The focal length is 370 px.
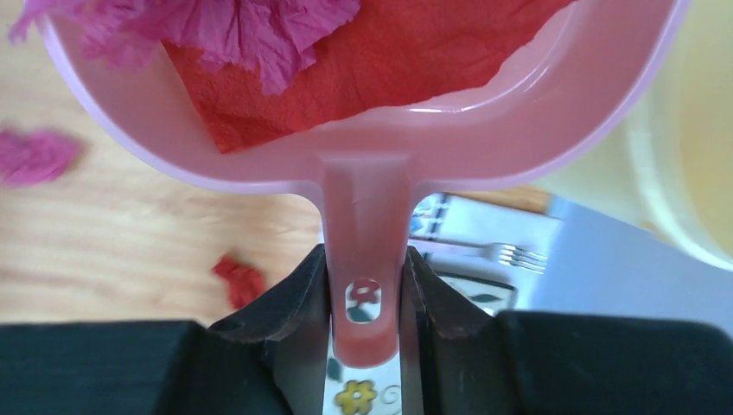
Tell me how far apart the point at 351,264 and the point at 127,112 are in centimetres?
7.2

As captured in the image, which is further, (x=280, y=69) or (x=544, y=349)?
(x=280, y=69)

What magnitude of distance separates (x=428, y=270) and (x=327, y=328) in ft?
0.121

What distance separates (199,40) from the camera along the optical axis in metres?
0.102

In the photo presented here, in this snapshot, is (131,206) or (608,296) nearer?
(131,206)

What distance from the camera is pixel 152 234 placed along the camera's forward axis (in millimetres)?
367

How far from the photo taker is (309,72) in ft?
0.352

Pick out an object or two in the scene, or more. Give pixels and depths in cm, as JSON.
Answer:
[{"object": "pale pink dustpan", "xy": [536, 113], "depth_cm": 10.7}, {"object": "fork", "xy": [511, 252], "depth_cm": 44.3}]

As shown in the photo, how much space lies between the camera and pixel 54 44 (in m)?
0.077

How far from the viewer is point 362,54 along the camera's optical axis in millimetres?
105

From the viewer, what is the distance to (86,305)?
372 mm

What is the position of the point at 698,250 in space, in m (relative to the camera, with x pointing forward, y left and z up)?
(0.197, -0.181, -0.024)

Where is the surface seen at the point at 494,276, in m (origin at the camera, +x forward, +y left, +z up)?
(0.447, -0.160, -0.085)

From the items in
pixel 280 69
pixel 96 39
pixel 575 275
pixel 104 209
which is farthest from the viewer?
pixel 575 275

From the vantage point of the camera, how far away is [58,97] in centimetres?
32.3

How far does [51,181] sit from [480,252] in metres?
0.443

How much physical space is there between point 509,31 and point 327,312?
3.79 inches

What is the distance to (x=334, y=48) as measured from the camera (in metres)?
0.105
